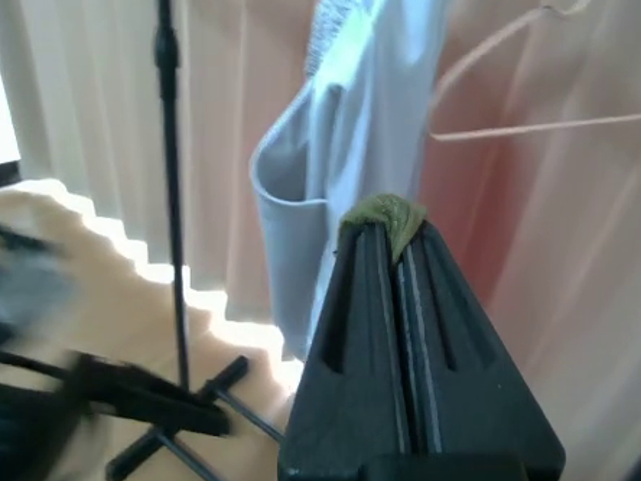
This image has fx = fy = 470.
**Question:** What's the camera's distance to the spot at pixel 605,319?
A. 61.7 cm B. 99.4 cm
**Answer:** A

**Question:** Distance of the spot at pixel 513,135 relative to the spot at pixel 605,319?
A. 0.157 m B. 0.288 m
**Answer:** B

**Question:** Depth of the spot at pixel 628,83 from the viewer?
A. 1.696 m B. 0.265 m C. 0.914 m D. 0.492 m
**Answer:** D

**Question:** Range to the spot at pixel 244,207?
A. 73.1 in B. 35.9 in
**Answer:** B

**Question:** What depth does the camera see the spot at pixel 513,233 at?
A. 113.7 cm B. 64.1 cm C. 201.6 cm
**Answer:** B

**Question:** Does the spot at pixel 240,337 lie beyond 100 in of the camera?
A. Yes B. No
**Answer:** B

